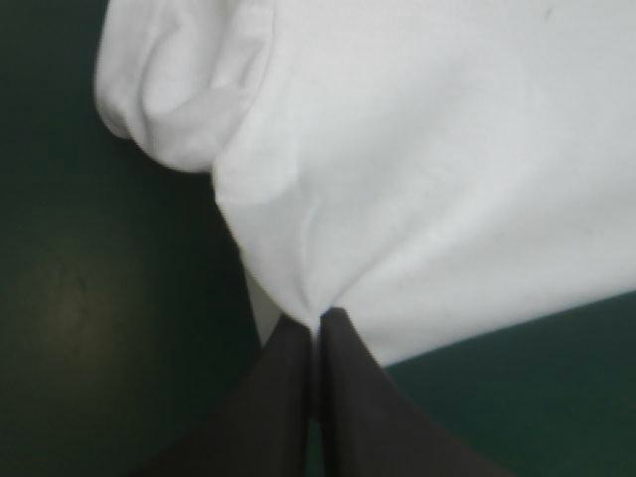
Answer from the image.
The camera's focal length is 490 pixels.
Need depth of point (605, 346) from the camera. Tell me briefly.
Answer:
Its depth is about 0.196 m.
What's the distance to point (565, 105) from the camera position? Tell me briefly.
Answer:
I'd estimate 0.196 m.
what is distance of point (568, 278) to the camera
Tell me briefly.
Answer:
That's 0.188 m.
What distance is point (70, 56) from the camera at? Tell me briefly.
Answer:
Around 0.184 m.
What's the distance from my viewpoint to point (477, 383)? Tell me briefly.
Answer:
0.193 m or so.
Could you estimate how far point (428, 279) is from the camera? Tell me briefly.
Answer:
It's roughly 0.172 m from the lens.
Please tell me the depth of point (166, 229) as seen from the camera. Tell me briefly.
Answer:
It's 0.187 m away.
